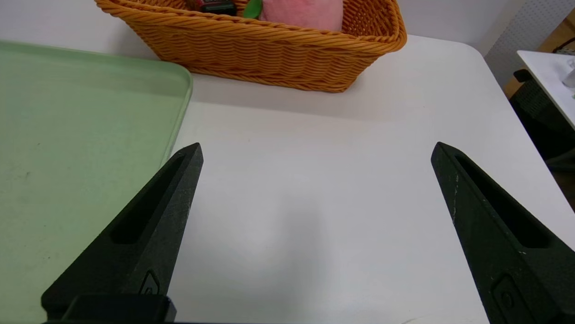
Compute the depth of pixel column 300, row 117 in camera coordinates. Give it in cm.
In camera coordinates, pixel column 300, row 117 has a depth of 34.0 cm.
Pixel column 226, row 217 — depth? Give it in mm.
Pixel column 226, row 217 has a depth from the camera of 249 mm.
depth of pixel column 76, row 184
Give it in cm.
Pixel column 76, row 184 is at a depth of 24.8 cm.
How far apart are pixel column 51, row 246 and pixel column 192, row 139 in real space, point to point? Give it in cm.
The distance separating pixel column 51, row 246 and pixel column 192, row 139 is roughly 14.0 cm.
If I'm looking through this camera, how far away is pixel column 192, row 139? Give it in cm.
Seen from the camera, pixel column 192, row 139 lies at a depth of 29.8 cm.
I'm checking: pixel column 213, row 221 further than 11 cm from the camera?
yes
